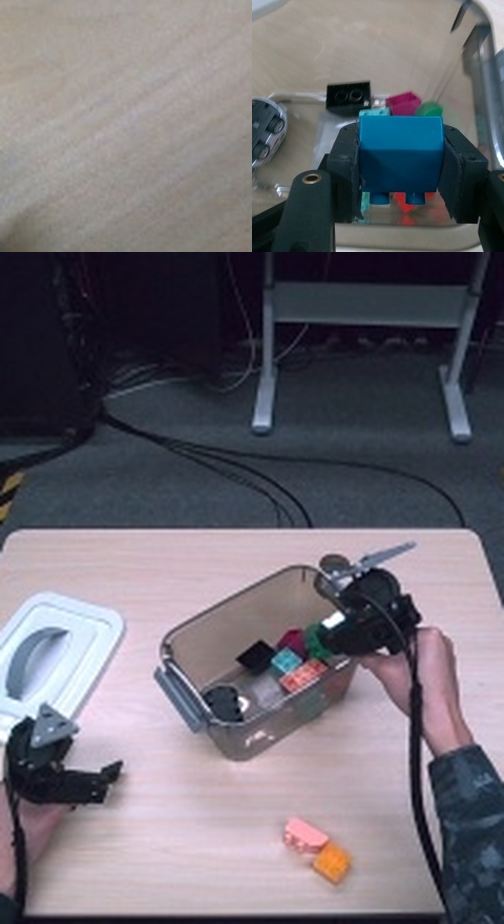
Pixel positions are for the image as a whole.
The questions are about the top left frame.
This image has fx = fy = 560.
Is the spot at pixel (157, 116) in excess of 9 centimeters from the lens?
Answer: yes
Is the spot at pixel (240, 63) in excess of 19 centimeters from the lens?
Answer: no
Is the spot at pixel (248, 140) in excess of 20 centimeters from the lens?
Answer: no
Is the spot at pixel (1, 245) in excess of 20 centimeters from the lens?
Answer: no
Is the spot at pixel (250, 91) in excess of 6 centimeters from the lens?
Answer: yes
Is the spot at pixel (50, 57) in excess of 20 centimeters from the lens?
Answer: no
